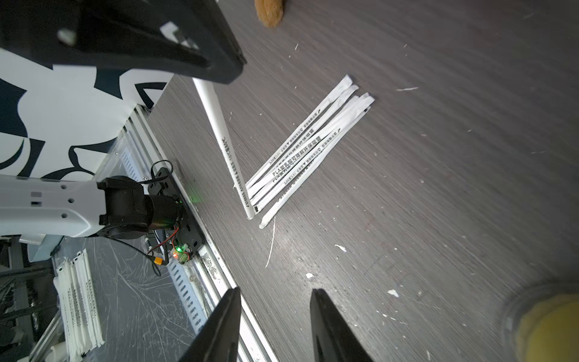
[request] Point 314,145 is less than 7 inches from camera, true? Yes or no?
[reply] no
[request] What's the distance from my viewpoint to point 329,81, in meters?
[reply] Looks like 0.309 meters.
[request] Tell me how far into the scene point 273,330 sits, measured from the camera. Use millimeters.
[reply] About 310 millimeters from the camera.
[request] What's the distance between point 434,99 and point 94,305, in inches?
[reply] 32.5 inches
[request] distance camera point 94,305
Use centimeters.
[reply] Approximately 52.8 centimeters.
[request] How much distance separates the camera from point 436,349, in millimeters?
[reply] 222 millimeters, roughly.
